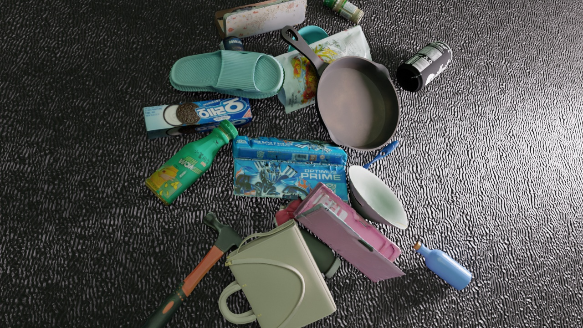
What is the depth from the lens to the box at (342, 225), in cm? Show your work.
Edges: (306, 197), (400, 276)
Real size across the view ≈ 24.2 cm
Size in pixels = √((400 - 306)² + (276 - 197)²) = 123 px
Focal length ≈ 420 px
Depth = focal length · real size / size in pixels = 420 · 24.2 / 123 = 82.6 cm
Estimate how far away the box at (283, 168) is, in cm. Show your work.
Edges: (234, 166), (345, 171)
Real size across the view ≈ 23.6 cm
Size in pixels = √((345 - 234)² + (171 - 166)²) = 111 px
Depth = focal length · real size / size in pixels = 420 · 23.6 / 111 = 89.3 cm
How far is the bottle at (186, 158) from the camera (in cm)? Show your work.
Edges: (154, 194), (232, 124)
Real size across the view ≈ 21.5 cm
Size in pixels = √((232 - 154)² + (194 - 124)²) = 105 px
Depth = focal length · real size / size in pixels = 420 · 21.5 / 105 = 86.0 cm
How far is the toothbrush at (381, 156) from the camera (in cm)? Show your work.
Edges: (364, 168), (398, 140)
Real size across the view ≈ 10.5 cm
Size in pixels = √((398 - 364)² + (168 - 140)²) = 44 px
Depth = focal length · real size / size in pixels = 420 · 10.5 / 44 = 100.2 cm
